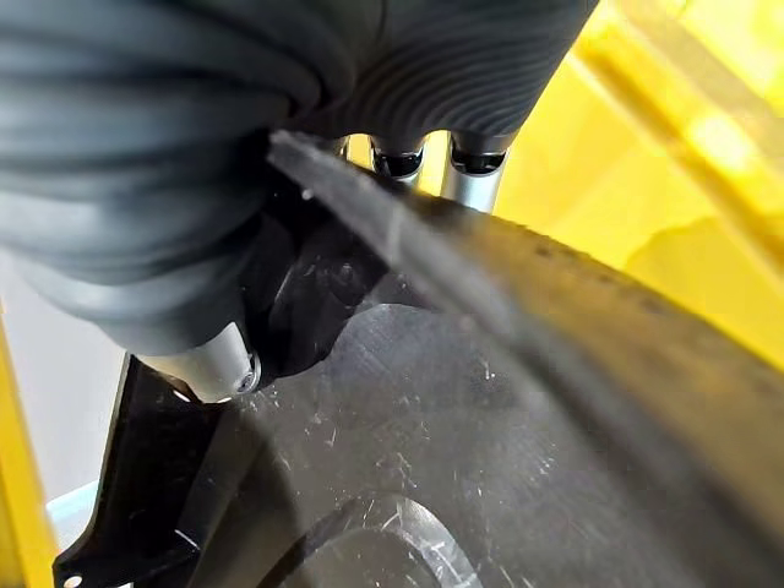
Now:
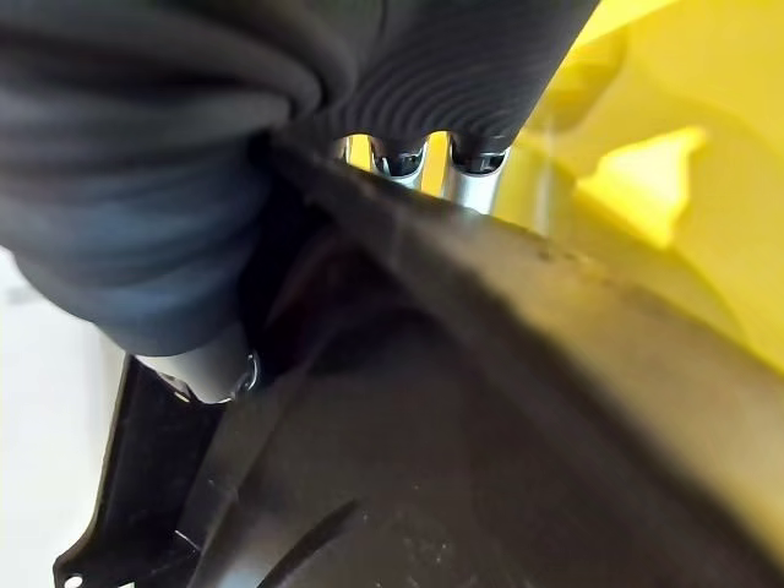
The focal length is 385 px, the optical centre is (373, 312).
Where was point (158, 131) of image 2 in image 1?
on the gripper
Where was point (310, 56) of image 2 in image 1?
on the gripper
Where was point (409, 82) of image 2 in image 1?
on the gripper
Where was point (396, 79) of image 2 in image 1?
on the gripper
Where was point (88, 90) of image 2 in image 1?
on the gripper
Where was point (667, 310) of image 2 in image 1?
on the gripper
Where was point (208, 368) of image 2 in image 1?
on the gripper
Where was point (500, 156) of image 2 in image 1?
on the gripper
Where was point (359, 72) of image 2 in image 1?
on the gripper
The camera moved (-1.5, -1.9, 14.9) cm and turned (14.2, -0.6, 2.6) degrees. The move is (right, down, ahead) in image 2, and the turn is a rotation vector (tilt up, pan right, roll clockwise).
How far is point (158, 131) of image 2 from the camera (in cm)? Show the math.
In image 1: it moves with the camera, so can't triangulate
Depth by eye ≈ 4.0 cm
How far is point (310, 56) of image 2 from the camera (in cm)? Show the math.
In image 1: it moves with the camera, so can't triangulate
Depth by eye ≈ 5.0 cm
